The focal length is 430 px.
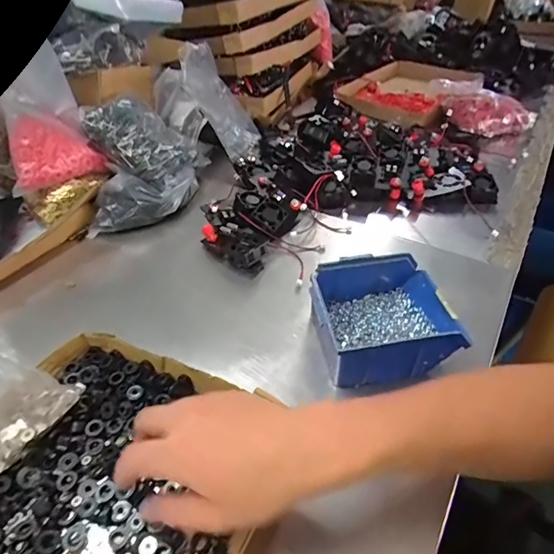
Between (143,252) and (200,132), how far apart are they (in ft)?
0.85

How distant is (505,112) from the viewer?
845mm

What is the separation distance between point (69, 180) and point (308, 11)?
2.383ft

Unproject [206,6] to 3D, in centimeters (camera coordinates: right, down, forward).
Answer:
(-13.2, -50.8, 81.1)

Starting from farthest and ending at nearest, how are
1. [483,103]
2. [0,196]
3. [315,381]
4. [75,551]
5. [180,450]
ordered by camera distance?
[483,103] > [0,196] > [315,381] > [75,551] > [180,450]

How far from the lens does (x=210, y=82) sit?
2.507 ft

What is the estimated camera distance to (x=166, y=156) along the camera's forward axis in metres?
0.65

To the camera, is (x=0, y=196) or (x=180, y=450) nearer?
(x=180, y=450)

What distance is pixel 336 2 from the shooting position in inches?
58.06

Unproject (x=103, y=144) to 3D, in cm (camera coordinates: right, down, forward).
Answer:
(-25.4, -19.5, 63.2)

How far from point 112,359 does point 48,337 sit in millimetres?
263

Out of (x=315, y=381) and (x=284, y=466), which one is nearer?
(x=284, y=466)

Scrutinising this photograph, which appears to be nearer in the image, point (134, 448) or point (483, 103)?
point (134, 448)

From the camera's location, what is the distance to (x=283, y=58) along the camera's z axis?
1001 millimetres

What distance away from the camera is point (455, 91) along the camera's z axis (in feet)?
3.00

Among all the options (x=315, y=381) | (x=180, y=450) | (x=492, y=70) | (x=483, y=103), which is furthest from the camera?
(x=492, y=70)

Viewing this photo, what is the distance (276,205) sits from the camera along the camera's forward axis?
61.2 cm

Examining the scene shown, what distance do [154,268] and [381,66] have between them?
3.055 feet

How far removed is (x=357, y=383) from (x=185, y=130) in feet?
1.75

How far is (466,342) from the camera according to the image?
40.6 cm

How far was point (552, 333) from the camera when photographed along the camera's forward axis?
1.03 m

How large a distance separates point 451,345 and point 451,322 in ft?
0.12

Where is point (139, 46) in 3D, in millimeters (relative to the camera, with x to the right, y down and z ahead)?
(-242, -406, 758)
